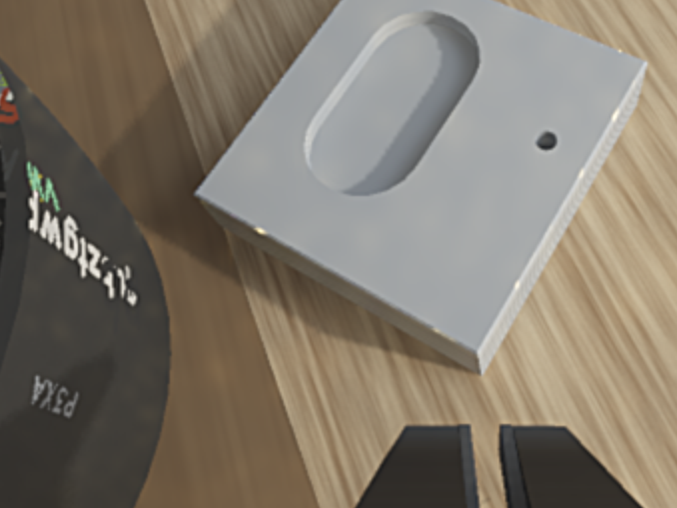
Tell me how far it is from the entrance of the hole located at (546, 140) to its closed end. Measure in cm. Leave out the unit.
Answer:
0.6
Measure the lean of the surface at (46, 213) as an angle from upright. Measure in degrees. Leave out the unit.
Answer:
0
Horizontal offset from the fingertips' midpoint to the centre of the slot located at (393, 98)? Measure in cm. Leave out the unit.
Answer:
8.4
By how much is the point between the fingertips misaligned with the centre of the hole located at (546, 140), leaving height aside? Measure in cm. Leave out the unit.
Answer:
7.0
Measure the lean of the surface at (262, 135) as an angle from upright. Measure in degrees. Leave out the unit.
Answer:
90
